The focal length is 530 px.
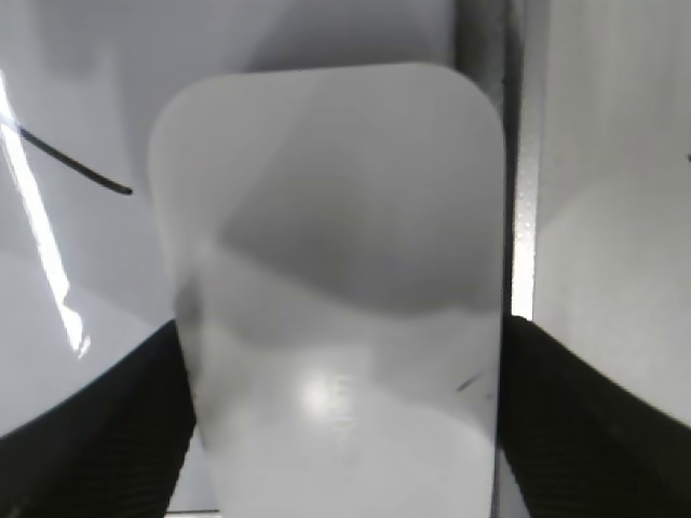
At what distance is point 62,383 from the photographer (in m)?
0.148

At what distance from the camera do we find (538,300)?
0.144 metres

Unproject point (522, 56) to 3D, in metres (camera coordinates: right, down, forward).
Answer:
(0.036, -0.038, 0.111)

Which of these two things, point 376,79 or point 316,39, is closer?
point 376,79

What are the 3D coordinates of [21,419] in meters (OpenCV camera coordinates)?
(-0.094, 0.052, 0.154)

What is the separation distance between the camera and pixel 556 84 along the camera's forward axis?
120mm

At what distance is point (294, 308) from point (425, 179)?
33 millimetres

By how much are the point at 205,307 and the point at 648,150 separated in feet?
0.349

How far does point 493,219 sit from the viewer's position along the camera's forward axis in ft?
0.300

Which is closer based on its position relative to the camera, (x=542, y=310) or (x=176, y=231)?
(x=176, y=231)

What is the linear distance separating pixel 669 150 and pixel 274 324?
0.330 feet

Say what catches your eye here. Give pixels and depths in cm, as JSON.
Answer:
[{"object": "white eraser", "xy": [335, 216], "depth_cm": 9.1}]

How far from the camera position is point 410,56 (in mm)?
110

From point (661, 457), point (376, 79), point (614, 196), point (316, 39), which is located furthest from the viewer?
point (614, 196)

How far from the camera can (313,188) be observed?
0.297ft

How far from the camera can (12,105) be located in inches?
4.57

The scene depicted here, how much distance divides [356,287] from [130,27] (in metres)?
0.071

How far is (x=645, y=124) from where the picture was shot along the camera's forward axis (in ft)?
0.405
